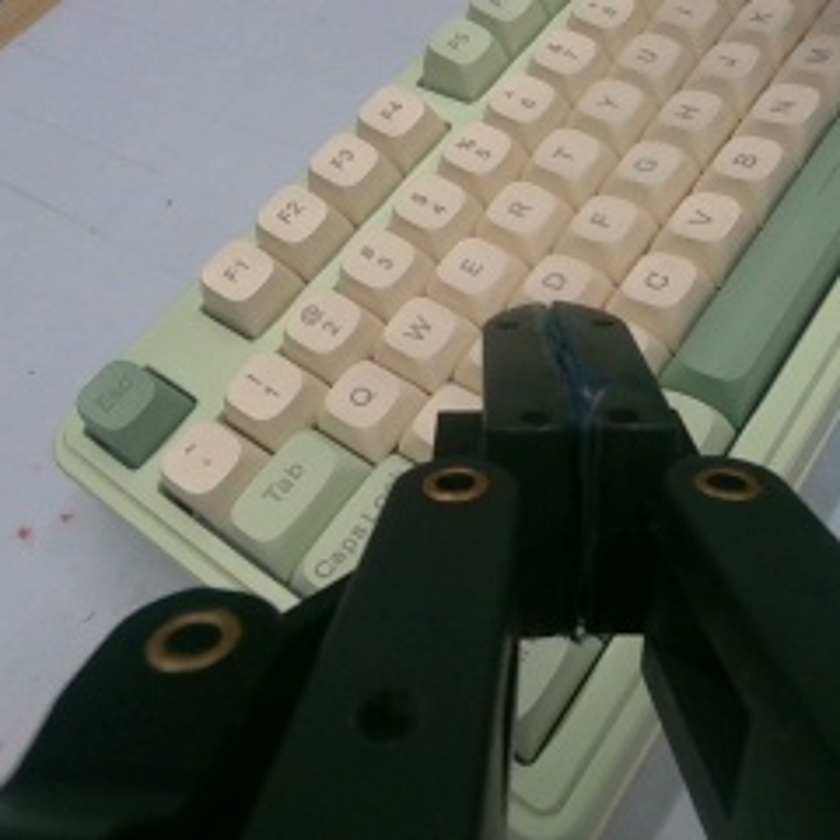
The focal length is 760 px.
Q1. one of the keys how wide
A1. 0.7 in

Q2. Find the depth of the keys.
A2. 6.7 in

